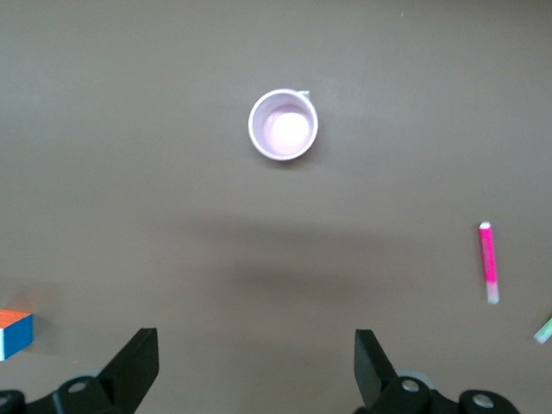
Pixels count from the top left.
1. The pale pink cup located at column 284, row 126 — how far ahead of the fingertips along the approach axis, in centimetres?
37.1 cm
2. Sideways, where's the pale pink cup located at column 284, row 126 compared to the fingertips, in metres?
right 0.018 m
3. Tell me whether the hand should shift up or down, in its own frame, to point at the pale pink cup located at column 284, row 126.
up
